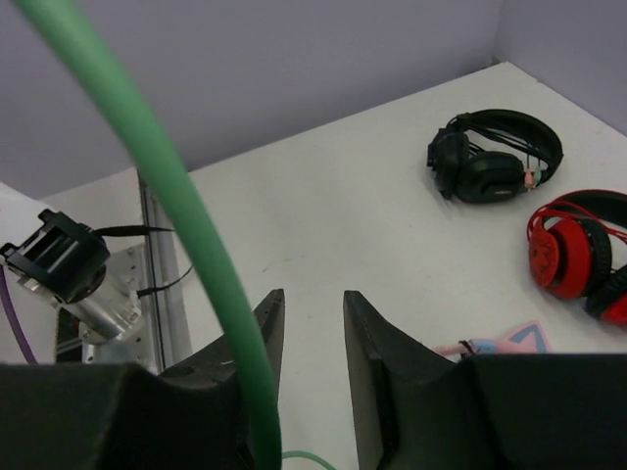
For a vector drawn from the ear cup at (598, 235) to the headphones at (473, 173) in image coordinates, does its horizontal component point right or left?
left
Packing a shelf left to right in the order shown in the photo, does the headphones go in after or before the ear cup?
before
